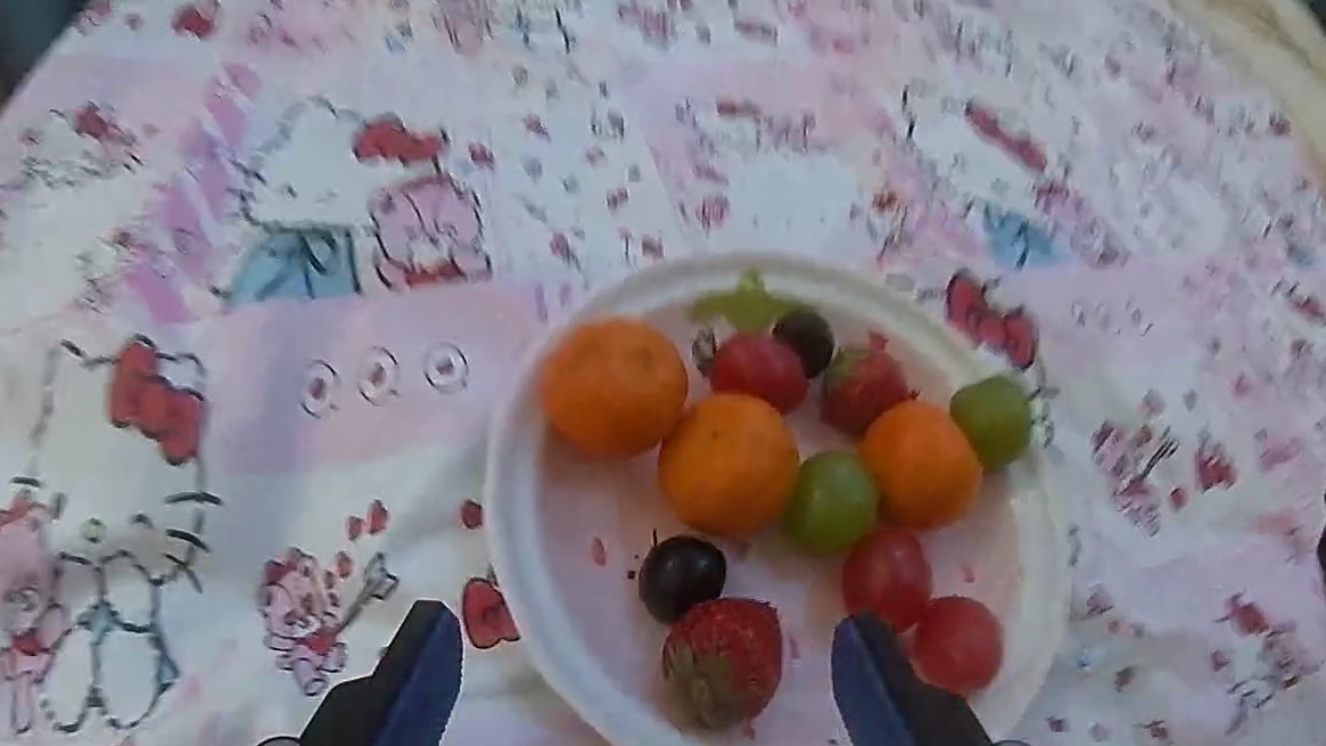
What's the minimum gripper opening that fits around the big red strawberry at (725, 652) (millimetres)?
The physical width of the big red strawberry at (725, 652) comes out to 34 millimetres.
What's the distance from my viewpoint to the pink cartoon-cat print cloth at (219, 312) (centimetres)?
The pink cartoon-cat print cloth at (219, 312) has a depth from the camera of 21.0 centimetres.
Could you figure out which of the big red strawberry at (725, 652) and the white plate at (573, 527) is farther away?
In this photo, of the big red strawberry at (725, 652) and the white plate at (573, 527), the more distant one is the white plate.
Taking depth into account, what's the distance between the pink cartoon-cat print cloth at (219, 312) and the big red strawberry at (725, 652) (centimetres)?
The segment joining the pink cartoon-cat print cloth at (219, 312) and the big red strawberry at (725, 652) has a length of 20.0 centimetres.
